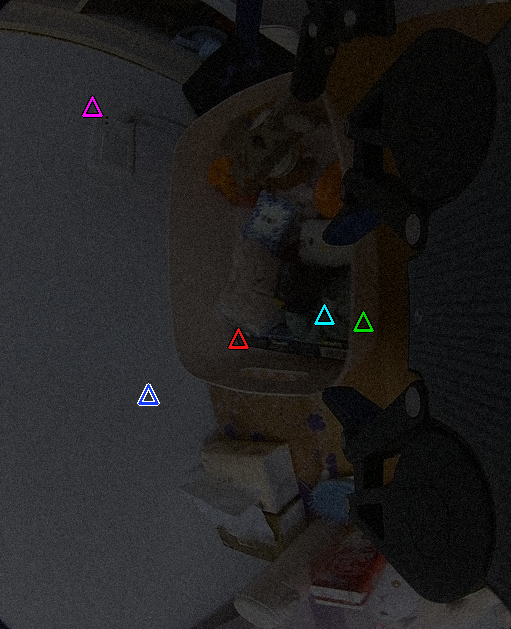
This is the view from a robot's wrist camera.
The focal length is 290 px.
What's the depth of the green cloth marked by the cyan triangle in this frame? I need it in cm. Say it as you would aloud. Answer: Twenty-eight centimetres.
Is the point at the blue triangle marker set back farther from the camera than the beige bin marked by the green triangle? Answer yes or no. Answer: Yes.
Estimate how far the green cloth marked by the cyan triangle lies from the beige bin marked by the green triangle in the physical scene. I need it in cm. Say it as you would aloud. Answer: Five centimetres.
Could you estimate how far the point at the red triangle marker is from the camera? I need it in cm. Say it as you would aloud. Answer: Thirty-eight centimetres.
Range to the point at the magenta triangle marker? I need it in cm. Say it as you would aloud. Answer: Forty centimetres.
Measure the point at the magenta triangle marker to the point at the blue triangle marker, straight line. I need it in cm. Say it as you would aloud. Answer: Fifty-four centimetres.
